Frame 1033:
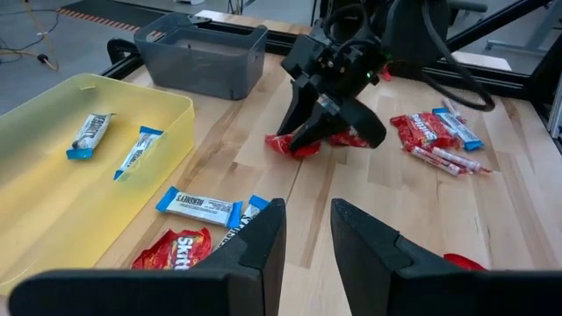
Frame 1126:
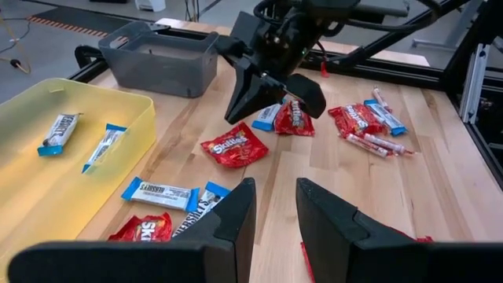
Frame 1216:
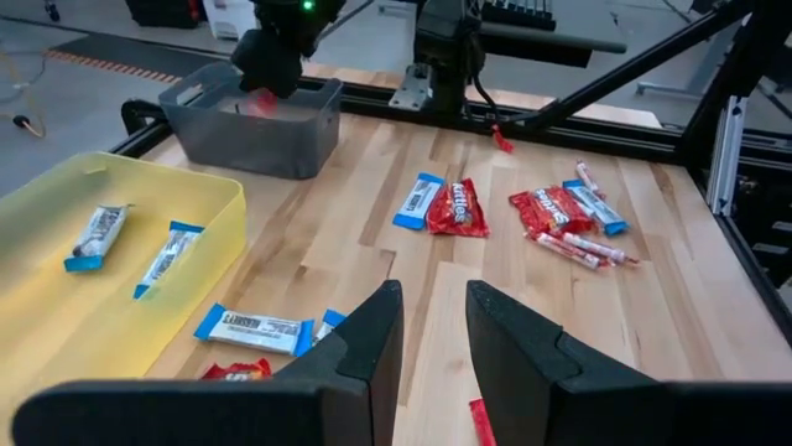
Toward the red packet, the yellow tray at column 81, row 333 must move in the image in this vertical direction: up.
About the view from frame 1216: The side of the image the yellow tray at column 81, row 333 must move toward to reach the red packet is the right.
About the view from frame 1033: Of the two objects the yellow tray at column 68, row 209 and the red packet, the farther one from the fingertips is the yellow tray.
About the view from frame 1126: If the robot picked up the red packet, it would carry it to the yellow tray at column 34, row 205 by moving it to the left in the frame.
